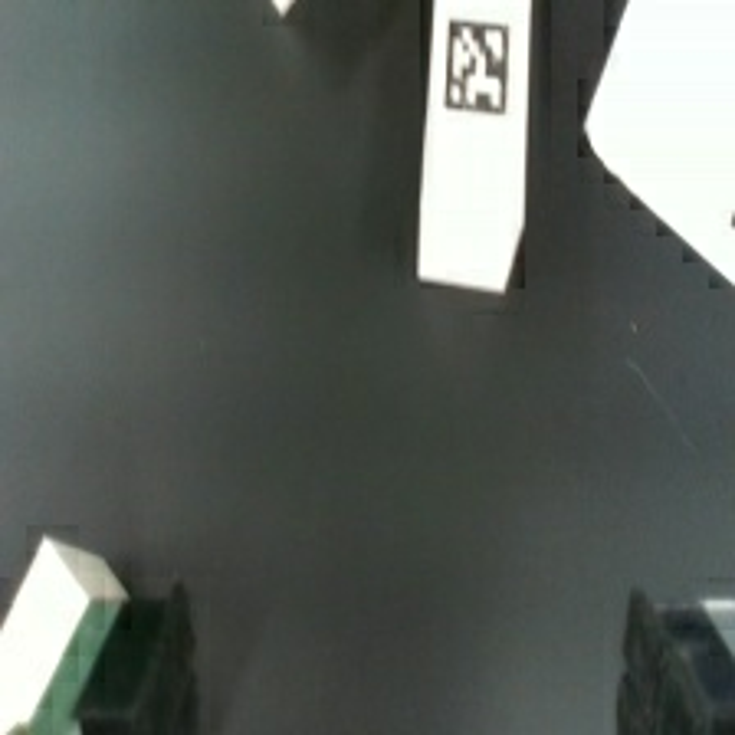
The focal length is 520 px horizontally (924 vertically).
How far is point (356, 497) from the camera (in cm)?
17.3
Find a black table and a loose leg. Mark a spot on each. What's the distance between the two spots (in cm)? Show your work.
Black table: pixel (296, 428), depth ≈ 17.8 cm
Loose leg: pixel (477, 149), depth ≈ 16.1 cm
Offset across the image ≈ 7.7 cm
Depth offset = 17.8 − 16.1 = 1.7 cm
Distance = √(offset across the image² + depth offset²) = √(7.7² + 1.7²) = 7.9 cm
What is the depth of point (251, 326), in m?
0.186
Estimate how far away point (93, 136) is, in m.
0.204
